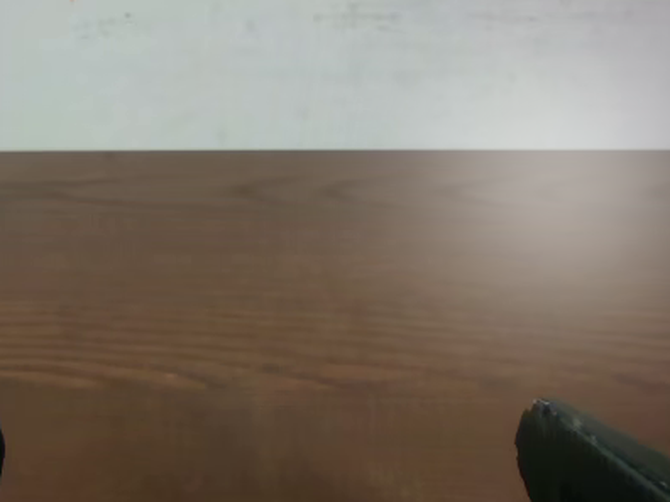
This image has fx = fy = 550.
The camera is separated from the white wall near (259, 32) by fifty-two centimetres.
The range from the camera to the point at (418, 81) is fifty-seven centimetres.
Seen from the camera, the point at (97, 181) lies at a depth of fifty-two centimetres.
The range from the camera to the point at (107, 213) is forty-seven centimetres.
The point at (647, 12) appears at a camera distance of fifty-six centimetres.
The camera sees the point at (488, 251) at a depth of forty-six centimetres.
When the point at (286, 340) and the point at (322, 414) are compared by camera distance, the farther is the point at (286, 340).
